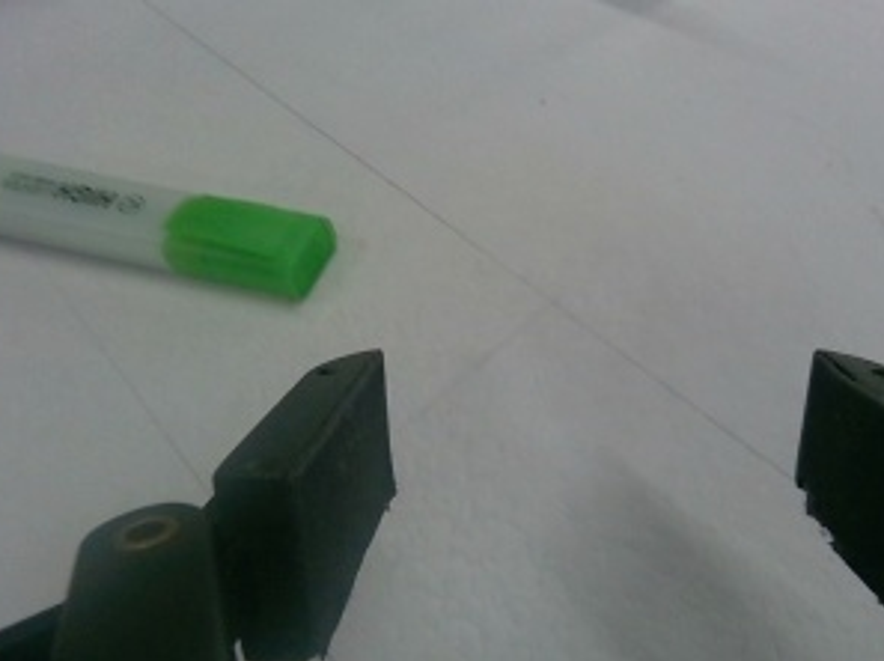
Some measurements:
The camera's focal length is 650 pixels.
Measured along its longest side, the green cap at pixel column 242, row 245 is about 4.3 centimeters.
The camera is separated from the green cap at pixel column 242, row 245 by 16.7 centimeters.
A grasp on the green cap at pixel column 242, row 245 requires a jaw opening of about 2.3 centimeters.
